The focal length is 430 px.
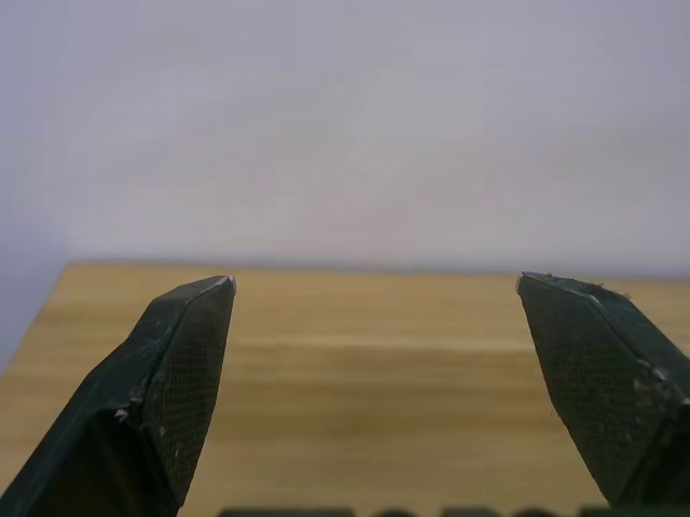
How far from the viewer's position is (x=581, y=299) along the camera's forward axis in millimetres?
76

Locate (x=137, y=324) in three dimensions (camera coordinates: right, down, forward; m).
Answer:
(-0.034, 0.012, 0.071)

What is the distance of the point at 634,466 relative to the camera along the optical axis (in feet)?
0.205

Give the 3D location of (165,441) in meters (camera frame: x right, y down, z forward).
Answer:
(-0.026, 0.028, 0.063)

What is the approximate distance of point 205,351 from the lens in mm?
78

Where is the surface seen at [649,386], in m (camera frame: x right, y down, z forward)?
(0.045, 0.019, 0.060)

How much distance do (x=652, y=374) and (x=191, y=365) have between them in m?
0.072

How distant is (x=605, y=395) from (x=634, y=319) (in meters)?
0.014

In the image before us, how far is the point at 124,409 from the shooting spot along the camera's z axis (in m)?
0.057

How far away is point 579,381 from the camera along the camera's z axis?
0.250 feet

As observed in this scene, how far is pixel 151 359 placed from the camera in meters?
0.064

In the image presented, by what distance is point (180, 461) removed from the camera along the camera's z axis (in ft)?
0.216

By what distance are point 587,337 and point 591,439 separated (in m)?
0.018

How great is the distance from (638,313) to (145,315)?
8.5 centimetres

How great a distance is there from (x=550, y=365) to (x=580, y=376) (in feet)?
0.033

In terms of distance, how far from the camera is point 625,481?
0.209ft

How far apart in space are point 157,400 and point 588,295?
75mm

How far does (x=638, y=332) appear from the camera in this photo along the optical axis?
67mm
